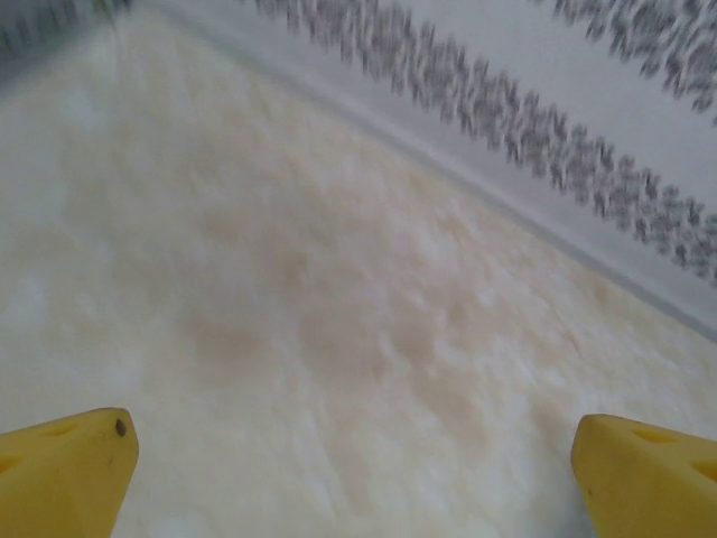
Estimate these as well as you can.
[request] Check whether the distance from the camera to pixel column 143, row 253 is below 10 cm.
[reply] No.
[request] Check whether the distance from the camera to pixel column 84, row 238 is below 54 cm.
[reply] Yes.
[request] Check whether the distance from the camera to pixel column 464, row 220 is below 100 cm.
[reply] Yes.
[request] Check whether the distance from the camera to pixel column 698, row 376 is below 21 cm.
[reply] No.
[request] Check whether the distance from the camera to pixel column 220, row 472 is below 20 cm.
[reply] No.
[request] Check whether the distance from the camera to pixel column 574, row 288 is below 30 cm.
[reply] No.
